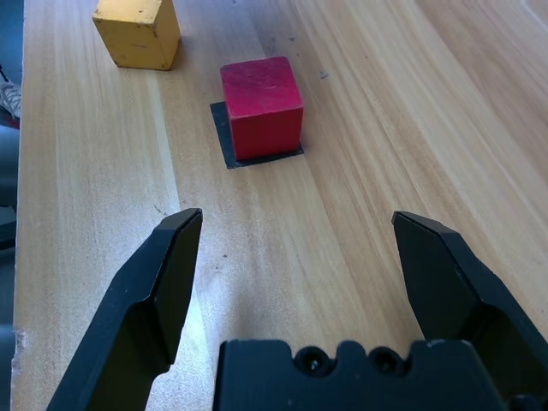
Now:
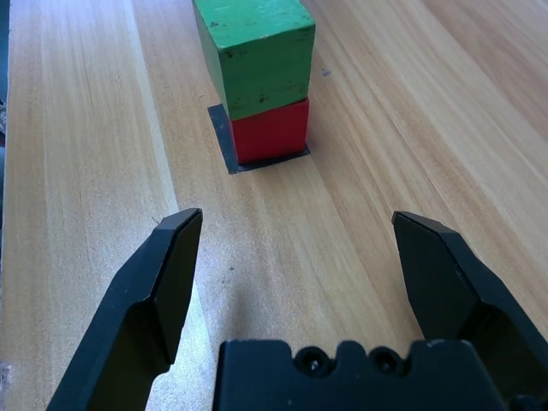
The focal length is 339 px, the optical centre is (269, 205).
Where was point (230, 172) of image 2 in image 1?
[228, 167]
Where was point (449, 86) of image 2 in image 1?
[438, 94]
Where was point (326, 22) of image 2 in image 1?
[327, 25]
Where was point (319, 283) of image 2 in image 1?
[304, 273]
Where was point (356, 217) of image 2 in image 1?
[341, 214]
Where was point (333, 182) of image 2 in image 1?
[323, 181]
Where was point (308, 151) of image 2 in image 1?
[302, 151]
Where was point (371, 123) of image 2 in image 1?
[362, 126]
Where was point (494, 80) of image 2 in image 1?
[482, 91]
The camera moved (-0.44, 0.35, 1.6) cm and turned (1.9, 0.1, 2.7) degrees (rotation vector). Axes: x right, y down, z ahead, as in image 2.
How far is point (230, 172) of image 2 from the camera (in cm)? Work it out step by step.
Match in image 1: (228, 167)
Lens distortion: small
Without the rotation = (228, 167) rotated by (-1.9, -0.1, -2.7) degrees = (226, 180)
Disparity in y = 180 − 172 = 8 px, too small to triangulate
Depth by eye ≈ 19.7 cm
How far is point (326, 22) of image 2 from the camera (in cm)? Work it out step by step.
Match in image 1: (327, 25)
Lens distortion: small
Without the rotation = (327, 25) rotated by (-1.9, -0.1, -2.7) degrees = (317, 37)
Disparity in y = 37 − 22 = 15 px
Pixels from centre = 37 − 205 = -168 px
Depth = (focal length × move down − pixels from centre × move ahead) / disparity = (339 × 0.35 − (-168) × 1.6) / 15 = (118.65 − (-268.8)) / 15 = 387.45 / 15 = 25.8 cm
